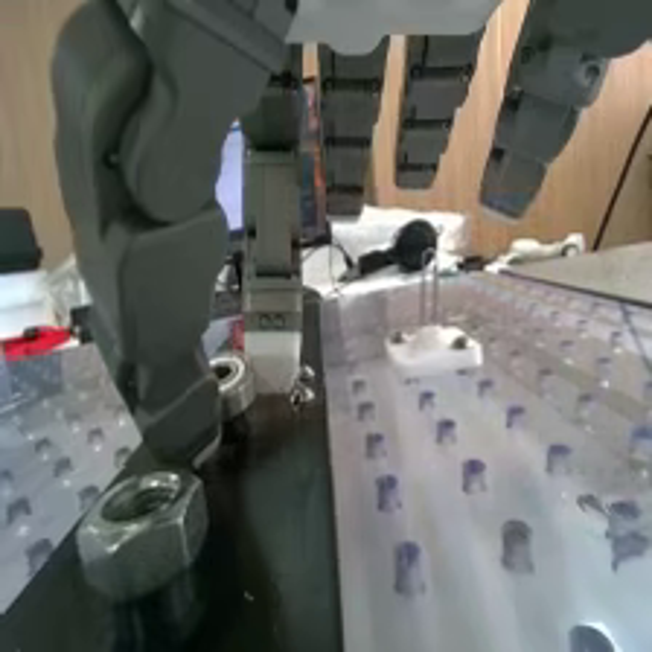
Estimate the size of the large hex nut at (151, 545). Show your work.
Real size ≈ 1.8 cm
Endpoints: (120, 483), (168, 579)
Apparent size = sqrt((168 - 120)^2 + (579 - 483)^2) = 107 px
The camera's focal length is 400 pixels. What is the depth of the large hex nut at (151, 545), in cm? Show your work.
Distance = focal length * real size / apparent size = 400 * 1.8 / 107 = 6.7 cm
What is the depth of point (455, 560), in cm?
8.4
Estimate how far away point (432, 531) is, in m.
0.093
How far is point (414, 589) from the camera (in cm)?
7.9
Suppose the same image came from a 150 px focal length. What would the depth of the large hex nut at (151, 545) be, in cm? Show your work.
Distance = focal length * real size / apparent size = 150 * 1.8 / 107 = 2.5 cm
